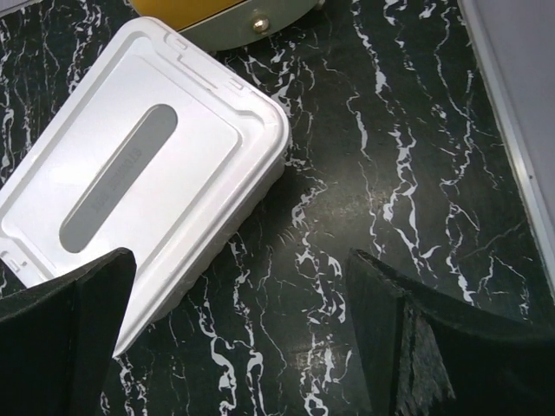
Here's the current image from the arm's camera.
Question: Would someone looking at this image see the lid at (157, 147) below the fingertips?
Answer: no

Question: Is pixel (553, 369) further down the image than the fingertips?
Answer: yes

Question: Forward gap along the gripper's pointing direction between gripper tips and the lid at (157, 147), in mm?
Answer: 188 millimeters

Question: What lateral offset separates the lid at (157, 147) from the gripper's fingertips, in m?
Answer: 0.082 meters to the left

